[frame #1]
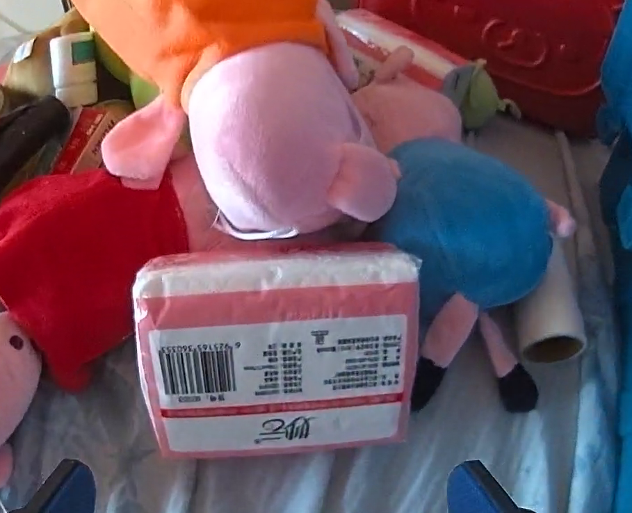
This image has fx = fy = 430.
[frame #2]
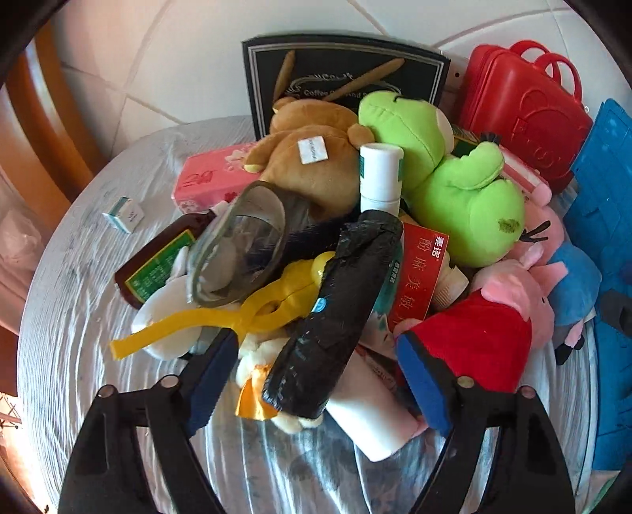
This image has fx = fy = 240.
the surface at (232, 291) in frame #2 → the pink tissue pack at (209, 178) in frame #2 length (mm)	143
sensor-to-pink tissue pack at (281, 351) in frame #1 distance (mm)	163
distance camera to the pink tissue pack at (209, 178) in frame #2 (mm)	244
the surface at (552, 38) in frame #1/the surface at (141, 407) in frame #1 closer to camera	surface at (141, 407) in frame #1
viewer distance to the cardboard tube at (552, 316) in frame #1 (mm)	220
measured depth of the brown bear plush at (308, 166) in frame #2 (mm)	193
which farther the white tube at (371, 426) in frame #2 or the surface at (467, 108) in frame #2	surface at (467, 108) in frame #2
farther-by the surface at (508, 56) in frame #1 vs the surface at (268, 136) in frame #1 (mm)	192
